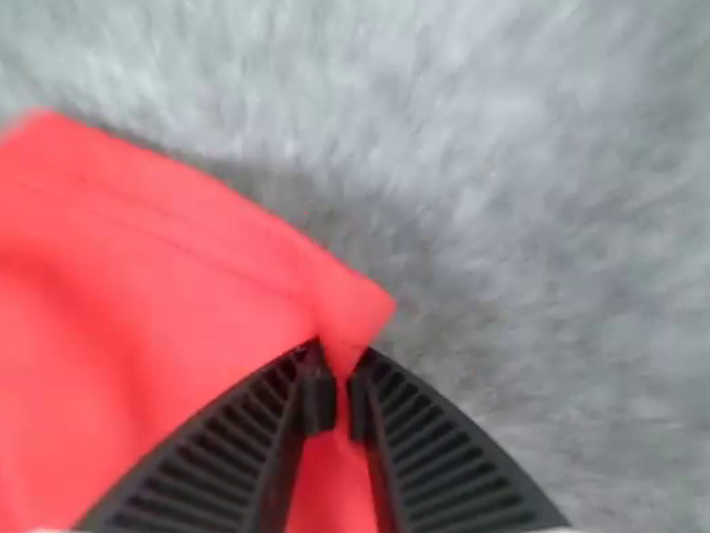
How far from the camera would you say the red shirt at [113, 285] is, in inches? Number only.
5.6
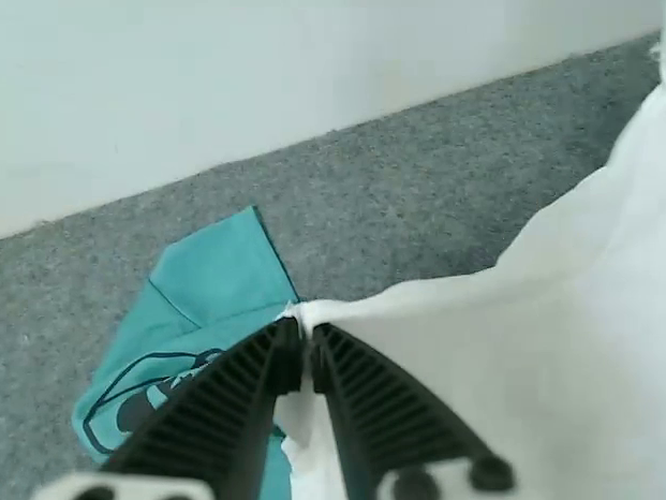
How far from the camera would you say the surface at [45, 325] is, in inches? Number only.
13.0
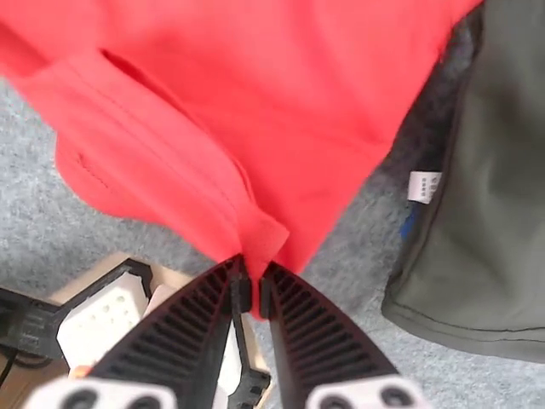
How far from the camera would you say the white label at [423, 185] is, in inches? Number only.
6.6
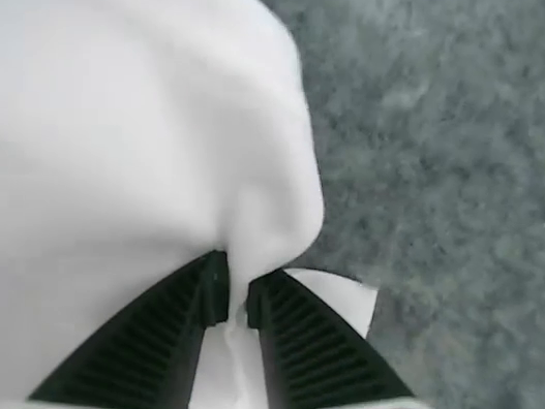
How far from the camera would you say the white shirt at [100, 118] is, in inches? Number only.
4.5
